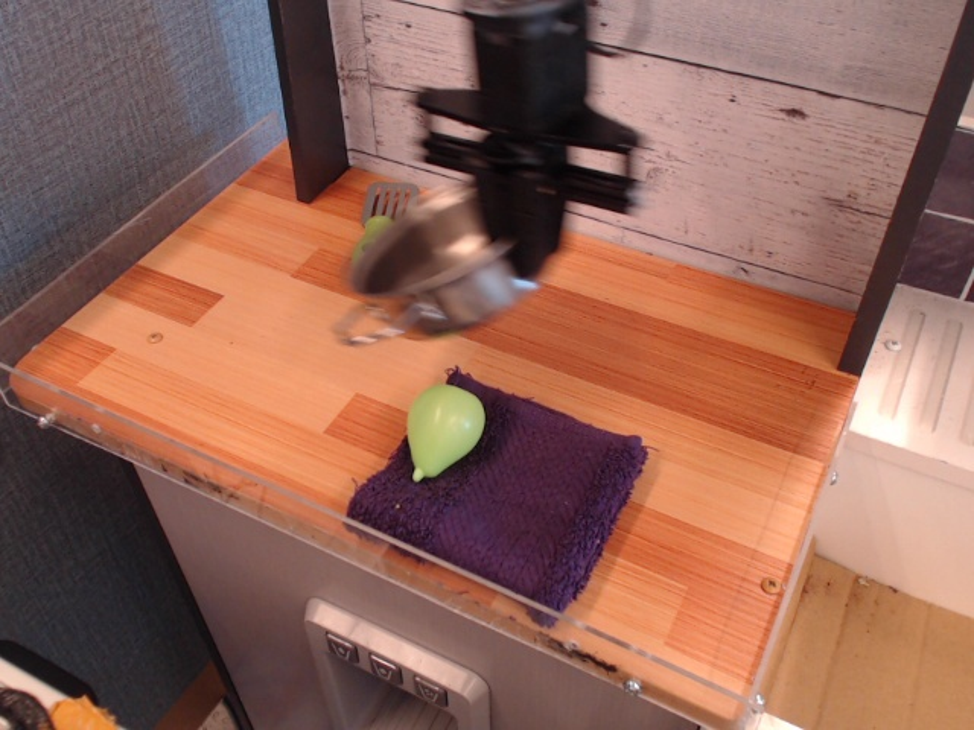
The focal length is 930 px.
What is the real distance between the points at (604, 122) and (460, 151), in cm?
6.4
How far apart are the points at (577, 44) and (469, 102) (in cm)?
4.9
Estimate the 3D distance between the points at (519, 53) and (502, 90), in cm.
1.7
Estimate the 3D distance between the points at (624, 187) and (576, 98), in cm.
4.6
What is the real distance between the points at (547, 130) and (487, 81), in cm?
2.9
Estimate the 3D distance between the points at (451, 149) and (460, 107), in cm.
2.0
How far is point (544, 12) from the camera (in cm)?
32.1
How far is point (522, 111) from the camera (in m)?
0.35
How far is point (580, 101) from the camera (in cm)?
37.1
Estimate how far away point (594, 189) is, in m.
0.36
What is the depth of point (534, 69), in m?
0.34
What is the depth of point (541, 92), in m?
0.34
